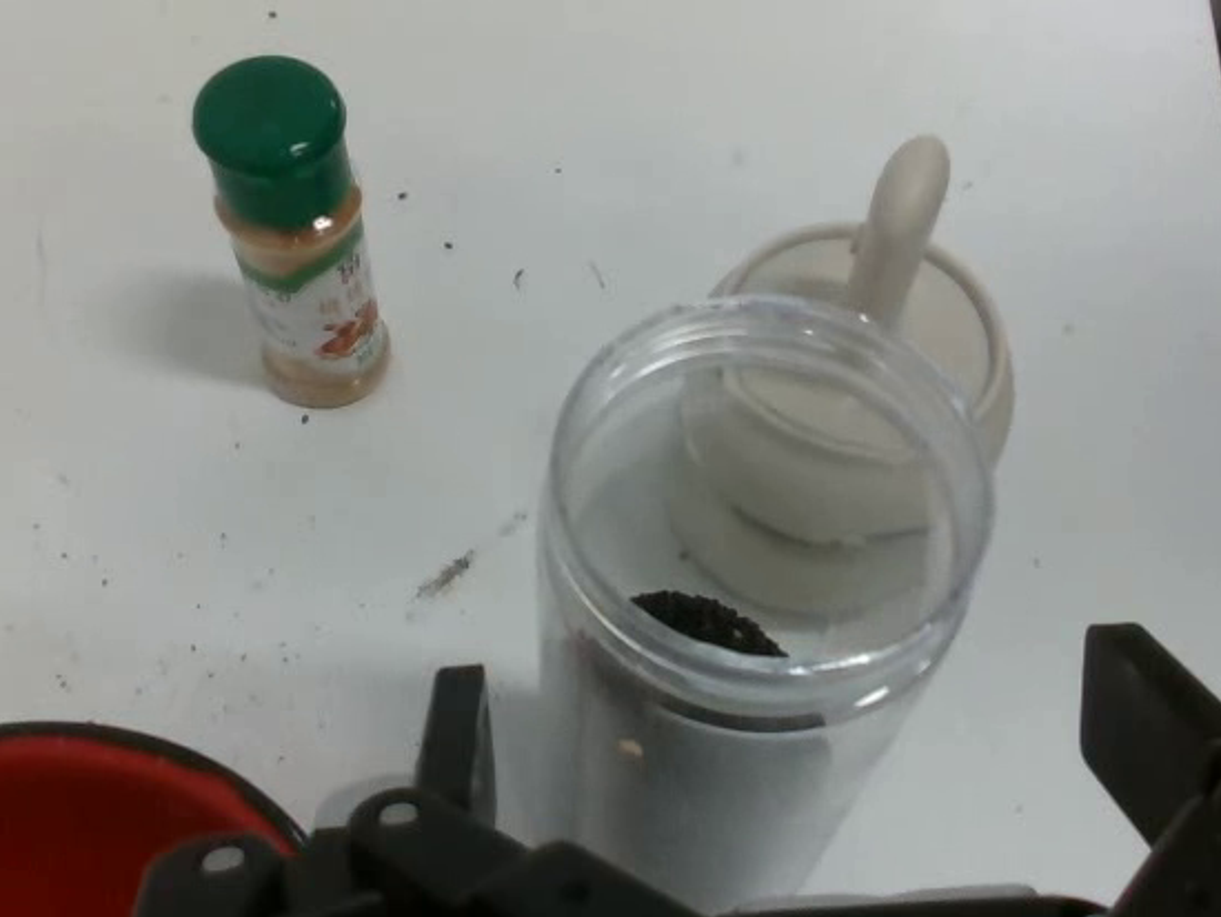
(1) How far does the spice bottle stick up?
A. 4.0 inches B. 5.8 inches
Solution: A.
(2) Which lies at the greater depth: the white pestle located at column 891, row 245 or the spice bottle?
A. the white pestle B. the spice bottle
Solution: B.
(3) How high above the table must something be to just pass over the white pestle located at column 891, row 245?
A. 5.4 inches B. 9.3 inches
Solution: A.
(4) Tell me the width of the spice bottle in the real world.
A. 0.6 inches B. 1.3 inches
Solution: B.
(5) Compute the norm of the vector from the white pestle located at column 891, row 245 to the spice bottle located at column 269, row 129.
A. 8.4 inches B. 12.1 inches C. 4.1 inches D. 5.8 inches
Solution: D.
